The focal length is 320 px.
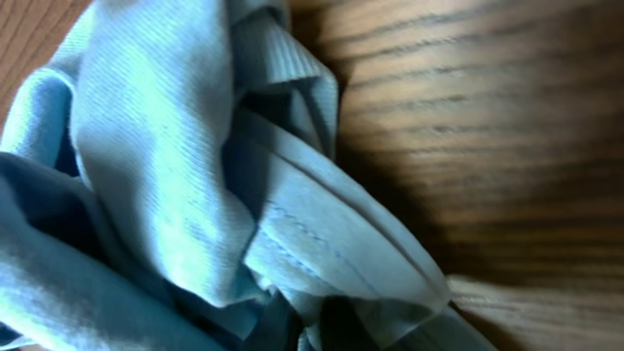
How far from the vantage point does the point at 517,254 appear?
0.251 ft

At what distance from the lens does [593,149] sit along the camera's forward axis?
6.2cm

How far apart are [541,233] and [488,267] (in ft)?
0.052

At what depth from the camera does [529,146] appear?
6.7 centimetres

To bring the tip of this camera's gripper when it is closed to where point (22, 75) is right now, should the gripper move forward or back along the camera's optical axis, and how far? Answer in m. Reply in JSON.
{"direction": "forward", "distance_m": 0.094}

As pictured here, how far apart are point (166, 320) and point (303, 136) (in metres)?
0.055

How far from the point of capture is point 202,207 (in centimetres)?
6.4

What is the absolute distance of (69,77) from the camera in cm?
7.3

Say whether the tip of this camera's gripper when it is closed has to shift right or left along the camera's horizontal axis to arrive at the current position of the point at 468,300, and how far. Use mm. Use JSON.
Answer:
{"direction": "right", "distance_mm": 45}

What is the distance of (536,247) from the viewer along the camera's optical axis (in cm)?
7.4

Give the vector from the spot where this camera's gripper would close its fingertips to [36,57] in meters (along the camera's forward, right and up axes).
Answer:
(0.076, -0.148, 0.099)

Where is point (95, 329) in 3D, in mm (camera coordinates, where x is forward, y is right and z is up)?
(61, -42, -30)

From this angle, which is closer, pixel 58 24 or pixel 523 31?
pixel 523 31

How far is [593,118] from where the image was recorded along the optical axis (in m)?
0.060

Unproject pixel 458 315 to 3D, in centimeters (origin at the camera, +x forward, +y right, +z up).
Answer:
(8.7, 4.1, -3.9)

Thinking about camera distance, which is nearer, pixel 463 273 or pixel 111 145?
pixel 111 145

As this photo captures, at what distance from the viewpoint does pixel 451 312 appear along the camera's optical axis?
86mm

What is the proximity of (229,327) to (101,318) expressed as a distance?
3.3 centimetres

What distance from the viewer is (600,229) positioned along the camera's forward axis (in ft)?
0.216

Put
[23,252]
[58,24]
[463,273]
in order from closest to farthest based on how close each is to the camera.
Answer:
[23,252] < [463,273] < [58,24]

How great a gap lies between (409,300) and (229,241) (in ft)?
0.153

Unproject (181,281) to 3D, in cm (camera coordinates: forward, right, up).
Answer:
(7.0, -2.8, -2.4)

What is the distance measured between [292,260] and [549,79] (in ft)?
0.213

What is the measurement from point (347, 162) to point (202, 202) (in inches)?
1.75

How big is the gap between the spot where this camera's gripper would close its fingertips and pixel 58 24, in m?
0.165

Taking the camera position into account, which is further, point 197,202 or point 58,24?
point 58,24

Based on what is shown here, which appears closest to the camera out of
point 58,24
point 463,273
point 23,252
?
point 23,252
